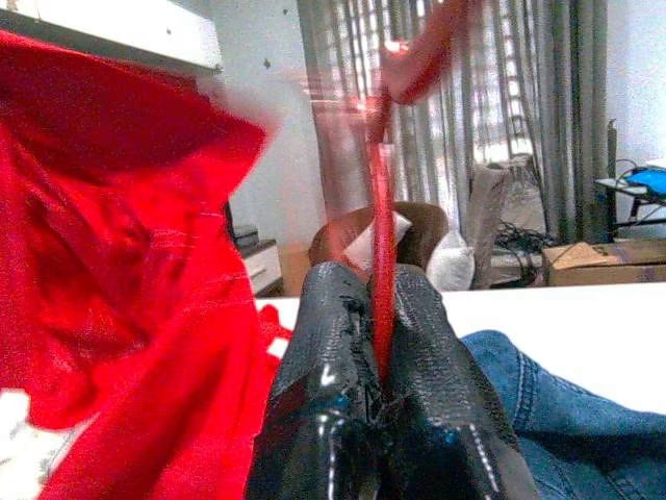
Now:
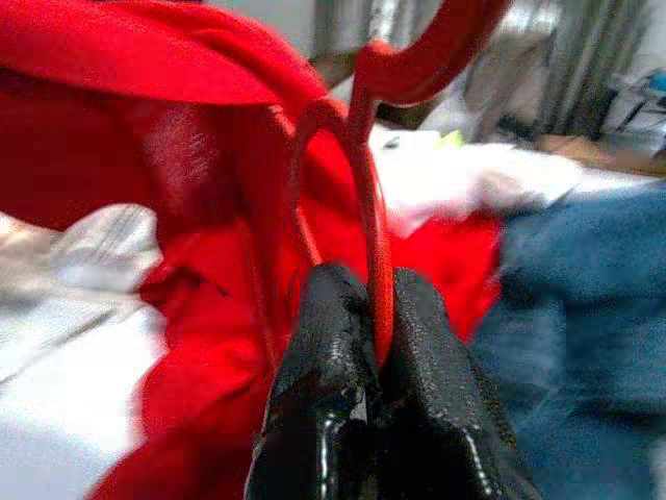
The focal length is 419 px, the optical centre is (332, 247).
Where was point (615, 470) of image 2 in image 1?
out of view
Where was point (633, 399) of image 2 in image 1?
out of view
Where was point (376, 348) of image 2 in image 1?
on the gripper
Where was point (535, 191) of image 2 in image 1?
hidden
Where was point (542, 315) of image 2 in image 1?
hidden
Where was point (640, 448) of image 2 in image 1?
out of view
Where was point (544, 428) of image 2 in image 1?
out of view
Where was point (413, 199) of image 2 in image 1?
hidden
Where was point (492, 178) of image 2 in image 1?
hidden
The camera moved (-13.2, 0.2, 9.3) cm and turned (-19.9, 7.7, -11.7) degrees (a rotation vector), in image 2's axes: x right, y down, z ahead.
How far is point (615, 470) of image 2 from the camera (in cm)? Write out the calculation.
In image 1: out of view, so can't triangulate
Depth by eye ≈ 21.0 cm
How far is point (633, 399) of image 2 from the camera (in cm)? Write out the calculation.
In image 1: out of view, so can't triangulate
Depth by eye ≈ 19.5 cm
